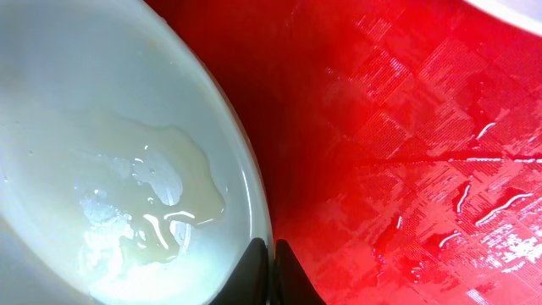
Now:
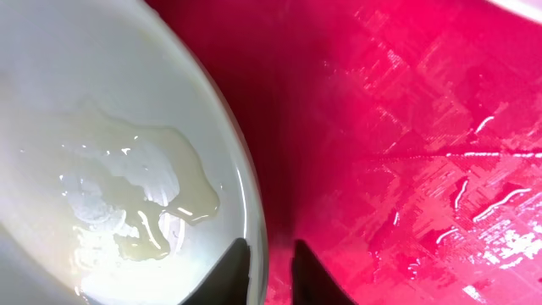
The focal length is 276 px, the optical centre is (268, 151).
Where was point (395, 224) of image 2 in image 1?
[398, 227]
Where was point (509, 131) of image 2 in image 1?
[510, 137]
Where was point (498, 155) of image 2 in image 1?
[499, 160]
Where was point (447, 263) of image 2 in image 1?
[450, 266]
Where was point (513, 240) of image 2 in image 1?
[515, 244]
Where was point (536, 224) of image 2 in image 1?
[538, 229]
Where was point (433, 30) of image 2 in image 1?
[434, 39]
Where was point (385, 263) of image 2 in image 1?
[389, 267]
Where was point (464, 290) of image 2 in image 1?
[467, 293]
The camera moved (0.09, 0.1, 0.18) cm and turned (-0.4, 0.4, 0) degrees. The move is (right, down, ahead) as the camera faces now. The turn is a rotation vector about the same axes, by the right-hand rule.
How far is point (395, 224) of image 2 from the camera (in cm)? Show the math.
In image 1: (398, 227)
Lens distortion: small
With the camera's turn undone = (398, 227) rotated by (0.4, -0.4, 0) degrees = (395, 225)
Parallax in y = 225 − 224 = 1 px, too small to triangulate
Estimated depth ≈ 8.9 cm
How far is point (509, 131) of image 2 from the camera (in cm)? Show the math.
In image 1: (510, 137)
Lens distortion: small
With the camera's turn undone = (510, 137) rotated by (0.4, -0.4, 0) degrees = (507, 135)
Parallax in y = 135 − 131 = 4 px, too small to triangulate
Estimated depth ≈ 7.1 cm
